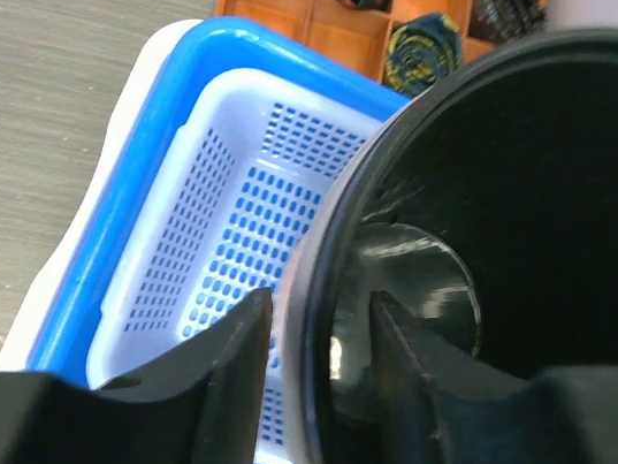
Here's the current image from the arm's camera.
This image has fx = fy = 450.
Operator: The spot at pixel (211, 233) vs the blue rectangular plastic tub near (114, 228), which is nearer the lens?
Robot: the blue rectangular plastic tub near (114, 228)
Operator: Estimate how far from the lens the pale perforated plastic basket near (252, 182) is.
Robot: 42.8 centimetres
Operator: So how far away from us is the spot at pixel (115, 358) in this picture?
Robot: 31.4 centimetres
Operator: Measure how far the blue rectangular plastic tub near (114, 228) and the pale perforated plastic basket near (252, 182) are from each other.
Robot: 15.1 centimetres
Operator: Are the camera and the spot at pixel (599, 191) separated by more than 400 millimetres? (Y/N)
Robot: N
